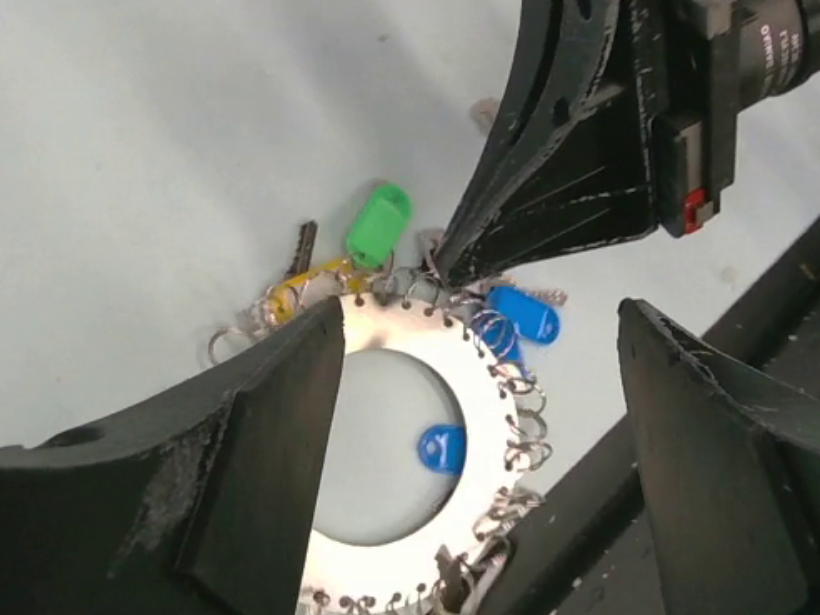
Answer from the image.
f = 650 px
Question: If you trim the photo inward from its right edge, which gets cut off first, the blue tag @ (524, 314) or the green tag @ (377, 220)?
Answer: The blue tag

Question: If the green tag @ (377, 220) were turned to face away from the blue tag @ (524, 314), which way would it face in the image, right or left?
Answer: Left

